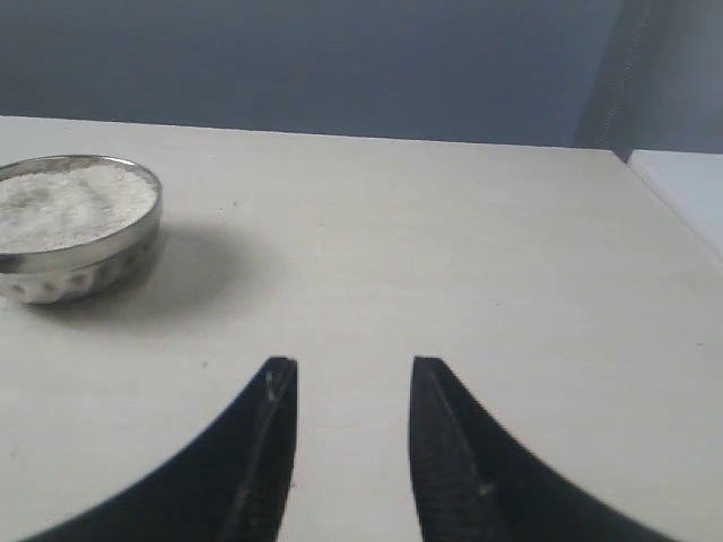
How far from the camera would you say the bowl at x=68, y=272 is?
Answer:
35 cm.
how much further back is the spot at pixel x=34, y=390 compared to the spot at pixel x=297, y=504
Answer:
5 cm.
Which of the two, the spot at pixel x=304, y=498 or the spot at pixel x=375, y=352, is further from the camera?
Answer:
The spot at pixel x=375, y=352.
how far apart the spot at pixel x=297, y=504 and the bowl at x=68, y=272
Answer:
20 cm.
